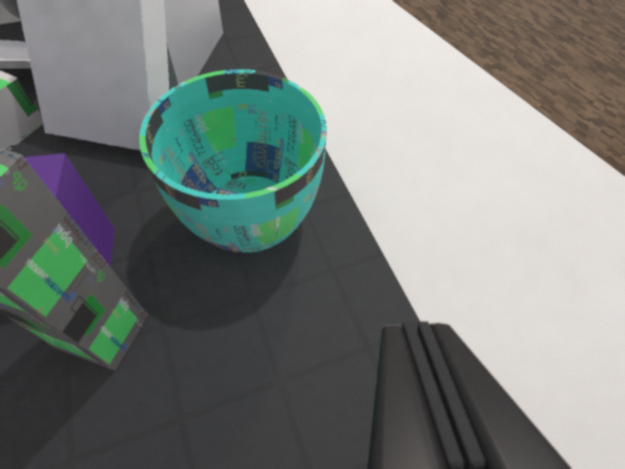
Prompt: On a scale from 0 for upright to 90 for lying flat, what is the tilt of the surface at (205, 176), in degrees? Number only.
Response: 24

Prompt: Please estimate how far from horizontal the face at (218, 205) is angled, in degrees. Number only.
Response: 90

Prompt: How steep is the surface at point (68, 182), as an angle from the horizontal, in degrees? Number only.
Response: 90

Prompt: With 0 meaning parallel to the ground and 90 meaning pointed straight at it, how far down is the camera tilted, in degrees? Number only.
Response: 57

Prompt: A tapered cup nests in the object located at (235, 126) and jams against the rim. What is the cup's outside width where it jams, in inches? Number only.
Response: 3

